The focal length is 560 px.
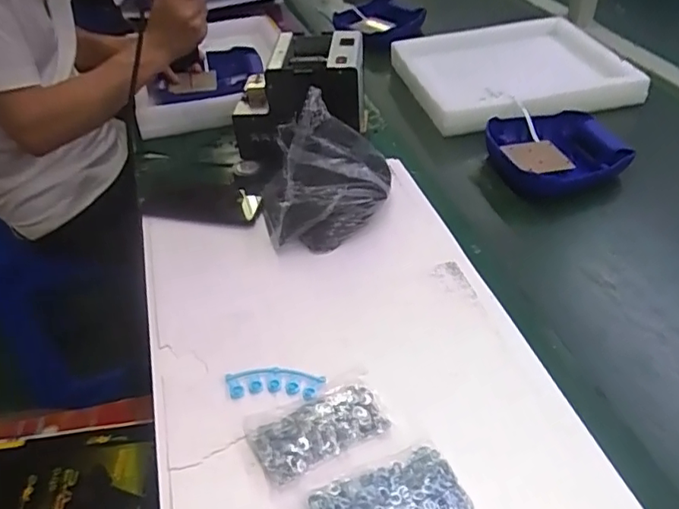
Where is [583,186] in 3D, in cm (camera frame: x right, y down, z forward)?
(31.0, -8.6, 71.6)

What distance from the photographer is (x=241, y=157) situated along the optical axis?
34.05 inches

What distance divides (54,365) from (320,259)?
1425 mm

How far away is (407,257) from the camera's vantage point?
667 mm

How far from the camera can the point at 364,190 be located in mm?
693

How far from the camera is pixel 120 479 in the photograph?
866 mm

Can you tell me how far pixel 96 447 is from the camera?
91.3cm

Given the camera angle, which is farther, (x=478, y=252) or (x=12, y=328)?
(x=12, y=328)

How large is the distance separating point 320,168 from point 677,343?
0.436 meters

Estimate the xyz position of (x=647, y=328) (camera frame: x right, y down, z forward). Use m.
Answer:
(0.324, 0.078, 0.593)

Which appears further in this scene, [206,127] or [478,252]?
[206,127]

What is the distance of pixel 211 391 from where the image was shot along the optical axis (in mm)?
554

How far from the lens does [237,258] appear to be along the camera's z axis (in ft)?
2.345

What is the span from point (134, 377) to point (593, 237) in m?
1.492

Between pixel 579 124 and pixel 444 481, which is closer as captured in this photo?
pixel 444 481

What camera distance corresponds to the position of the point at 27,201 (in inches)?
35.75

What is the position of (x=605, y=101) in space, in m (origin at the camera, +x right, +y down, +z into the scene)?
(0.397, -0.229, 0.841)

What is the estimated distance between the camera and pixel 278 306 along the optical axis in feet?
2.178

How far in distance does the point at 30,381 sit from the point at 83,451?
3.497 feet

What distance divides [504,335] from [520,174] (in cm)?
25.1

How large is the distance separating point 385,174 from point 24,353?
1.514m

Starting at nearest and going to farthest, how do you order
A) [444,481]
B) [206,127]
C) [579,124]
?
[444,481] → [579,124] → [206,127]

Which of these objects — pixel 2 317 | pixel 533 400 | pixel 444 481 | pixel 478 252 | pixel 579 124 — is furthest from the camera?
pixel 2 317
